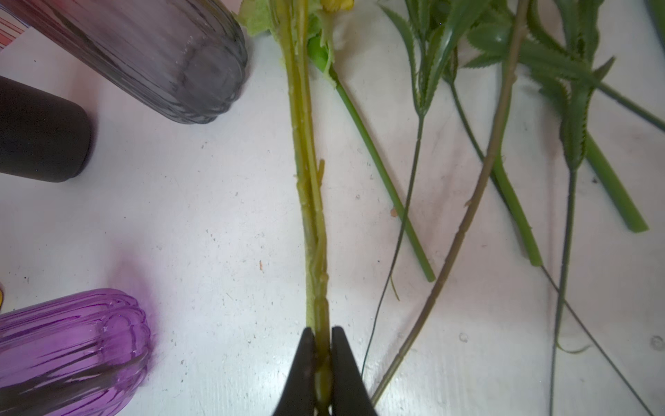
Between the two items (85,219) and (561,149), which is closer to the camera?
(561,149)

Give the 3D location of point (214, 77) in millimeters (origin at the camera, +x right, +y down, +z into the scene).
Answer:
(-86, -99, 189)

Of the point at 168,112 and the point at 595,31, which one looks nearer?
the point at 595,31

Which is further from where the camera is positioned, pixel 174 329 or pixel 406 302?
pixel 174 329

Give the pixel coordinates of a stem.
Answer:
(312,215)

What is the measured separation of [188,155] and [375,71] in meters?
0.190

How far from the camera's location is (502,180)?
0.431 ft

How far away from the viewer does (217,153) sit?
22.0 cm

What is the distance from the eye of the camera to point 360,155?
16.8 cm

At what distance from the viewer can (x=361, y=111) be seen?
171 millimetres

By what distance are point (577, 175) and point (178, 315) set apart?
11.89 inches

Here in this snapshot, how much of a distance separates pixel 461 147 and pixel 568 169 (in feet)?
0.169

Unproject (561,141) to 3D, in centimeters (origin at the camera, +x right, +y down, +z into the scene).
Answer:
(12.3, -3.1, 11.8)

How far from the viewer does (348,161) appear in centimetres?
17.1

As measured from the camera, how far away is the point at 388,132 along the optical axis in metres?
0.162

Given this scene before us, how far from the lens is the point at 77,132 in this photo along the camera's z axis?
0.283 metres

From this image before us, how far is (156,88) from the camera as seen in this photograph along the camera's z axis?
17.7cm

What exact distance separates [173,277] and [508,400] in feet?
0.860
